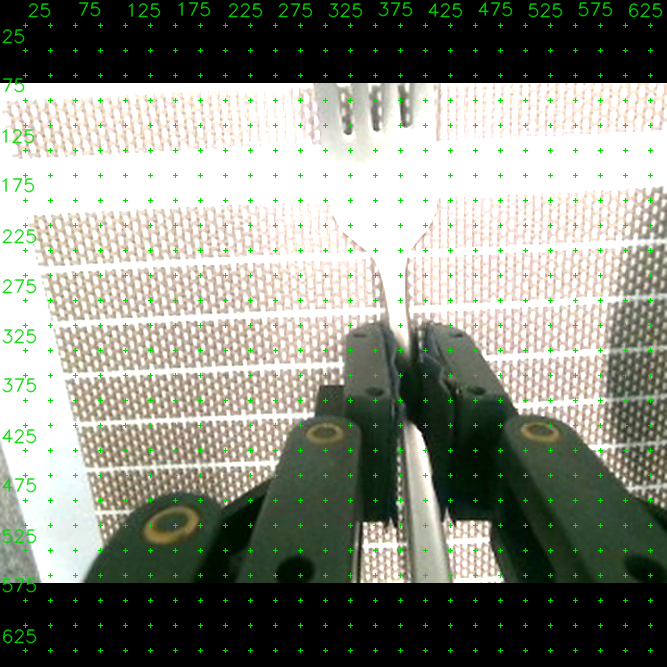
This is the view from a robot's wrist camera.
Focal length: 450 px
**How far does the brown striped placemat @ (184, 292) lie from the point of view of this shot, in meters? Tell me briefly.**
0.106m, roughly.

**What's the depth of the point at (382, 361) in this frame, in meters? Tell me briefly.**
Approximately 0.081m.

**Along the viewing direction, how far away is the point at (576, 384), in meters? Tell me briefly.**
Close to 0.107m.

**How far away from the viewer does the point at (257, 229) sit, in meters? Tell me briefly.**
0.101m from the camera.

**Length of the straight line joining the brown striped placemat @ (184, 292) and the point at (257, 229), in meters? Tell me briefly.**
Approximately 0.022m.

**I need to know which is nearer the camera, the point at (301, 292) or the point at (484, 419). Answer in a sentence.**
The point at (484, 419) is closer to the camera.

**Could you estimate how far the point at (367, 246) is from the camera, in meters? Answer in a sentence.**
It's about 0.099m away.

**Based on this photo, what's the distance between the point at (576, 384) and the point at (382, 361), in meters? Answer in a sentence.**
It's about 0.058m.

